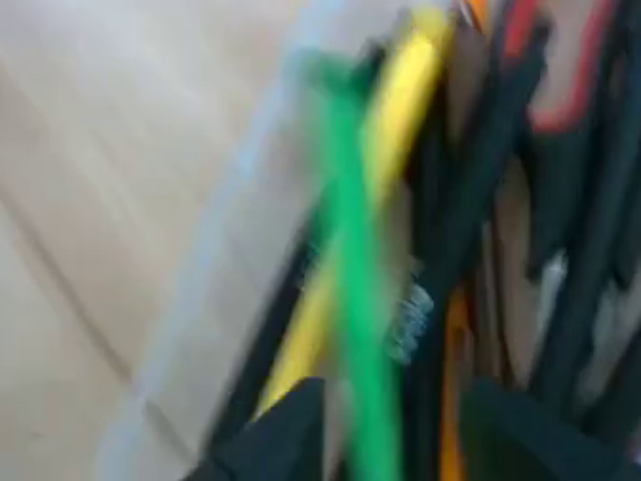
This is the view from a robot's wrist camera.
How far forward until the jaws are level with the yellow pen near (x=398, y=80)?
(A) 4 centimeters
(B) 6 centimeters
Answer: B
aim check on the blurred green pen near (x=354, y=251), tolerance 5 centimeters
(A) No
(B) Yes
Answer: B
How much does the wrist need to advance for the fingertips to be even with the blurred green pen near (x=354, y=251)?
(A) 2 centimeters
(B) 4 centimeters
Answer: B
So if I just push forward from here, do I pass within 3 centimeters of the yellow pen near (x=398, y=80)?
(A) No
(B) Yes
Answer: A
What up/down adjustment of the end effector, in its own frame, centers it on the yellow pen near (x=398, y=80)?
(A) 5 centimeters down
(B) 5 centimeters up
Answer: B
